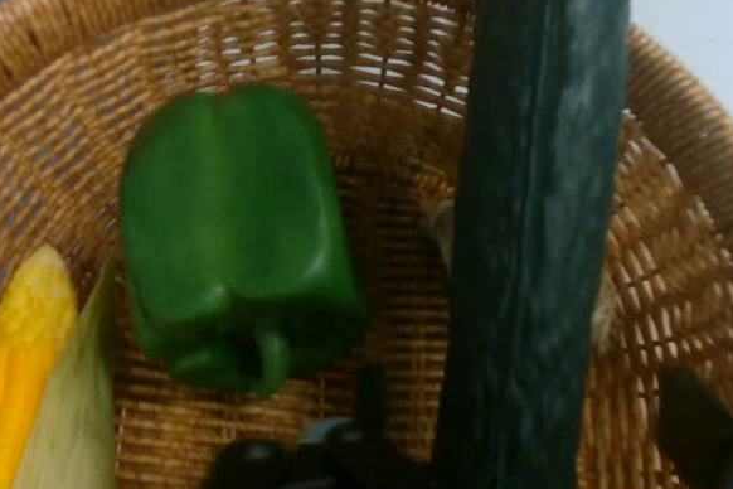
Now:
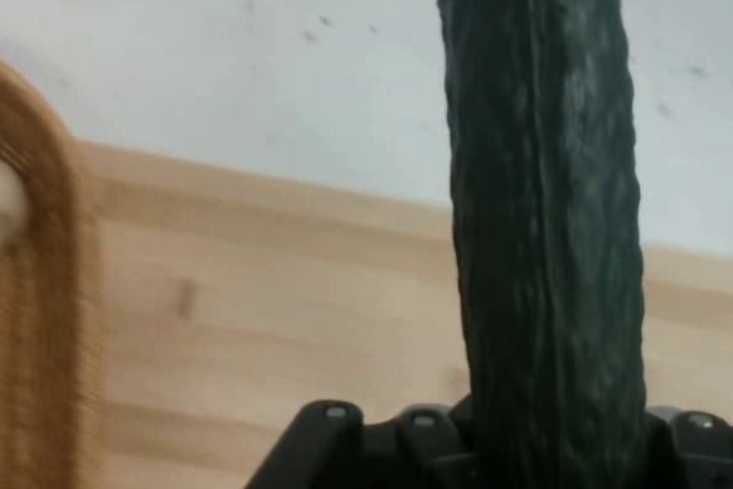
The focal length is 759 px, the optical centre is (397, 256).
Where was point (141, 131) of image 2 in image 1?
hidden
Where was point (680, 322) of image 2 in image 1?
out of view
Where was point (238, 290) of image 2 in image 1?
out of view
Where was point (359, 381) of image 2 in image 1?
out of view
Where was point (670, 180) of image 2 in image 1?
out of view
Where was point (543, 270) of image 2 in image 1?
moved
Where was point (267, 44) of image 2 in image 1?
out of view
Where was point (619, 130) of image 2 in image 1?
moved
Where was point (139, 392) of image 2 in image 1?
out of view
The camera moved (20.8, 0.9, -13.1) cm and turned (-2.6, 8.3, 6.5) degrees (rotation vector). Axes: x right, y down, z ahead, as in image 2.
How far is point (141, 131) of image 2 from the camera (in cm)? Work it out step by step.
Match in image 1: hidden, so can't triangulate
Depth by eye ≈ 43.7 cm
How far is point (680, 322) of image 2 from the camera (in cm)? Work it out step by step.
Match in image 1: out of view, so can't triangulate
Depth by eye ≈ 43.0 cm
